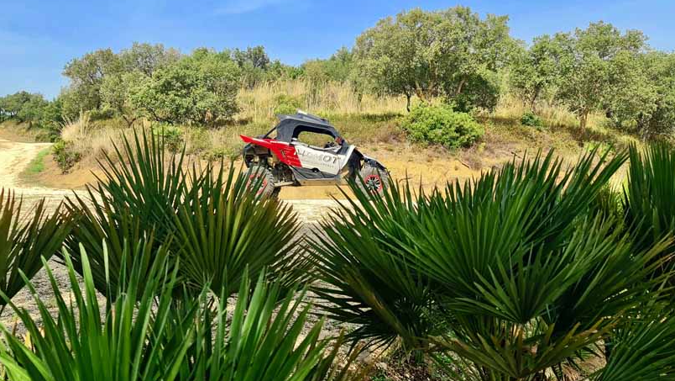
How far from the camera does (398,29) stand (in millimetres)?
17573

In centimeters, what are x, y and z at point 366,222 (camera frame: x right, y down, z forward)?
(14, 16, 234)

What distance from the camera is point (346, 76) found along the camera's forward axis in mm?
33439

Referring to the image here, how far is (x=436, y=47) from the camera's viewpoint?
668 inches

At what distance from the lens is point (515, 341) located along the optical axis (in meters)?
1.87

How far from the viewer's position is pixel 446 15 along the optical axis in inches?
720

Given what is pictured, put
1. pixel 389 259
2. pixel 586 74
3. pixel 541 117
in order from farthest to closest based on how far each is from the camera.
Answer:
pixel 541 117 → pixel 586 74 → pixel 389 259

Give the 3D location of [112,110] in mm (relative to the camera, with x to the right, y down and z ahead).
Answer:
(-10961, -3879, 23590)

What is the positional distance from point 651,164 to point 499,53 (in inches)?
679

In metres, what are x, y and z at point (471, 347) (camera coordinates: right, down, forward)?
(0.48, 0.56, 1.70)

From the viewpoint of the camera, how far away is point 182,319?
1321mm

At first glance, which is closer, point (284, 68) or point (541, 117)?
point (541, 117)

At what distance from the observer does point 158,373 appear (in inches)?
42.9

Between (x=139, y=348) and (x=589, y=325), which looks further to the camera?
(x=589, y=325)

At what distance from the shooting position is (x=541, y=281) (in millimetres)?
1716

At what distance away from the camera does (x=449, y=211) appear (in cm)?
212

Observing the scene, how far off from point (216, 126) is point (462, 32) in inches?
382

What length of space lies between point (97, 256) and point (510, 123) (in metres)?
19.2

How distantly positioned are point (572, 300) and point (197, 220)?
5.42 feet

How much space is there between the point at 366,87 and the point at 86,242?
17710 mm

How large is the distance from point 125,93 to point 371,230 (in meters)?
22.1

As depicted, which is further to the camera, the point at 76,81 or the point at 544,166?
the point at 76,81

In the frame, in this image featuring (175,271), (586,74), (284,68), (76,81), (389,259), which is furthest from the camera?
(284,68)
